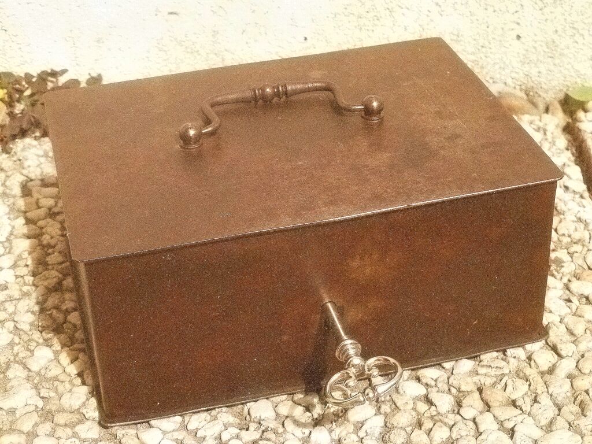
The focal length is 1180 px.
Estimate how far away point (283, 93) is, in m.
0.695
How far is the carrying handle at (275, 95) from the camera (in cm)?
70.1
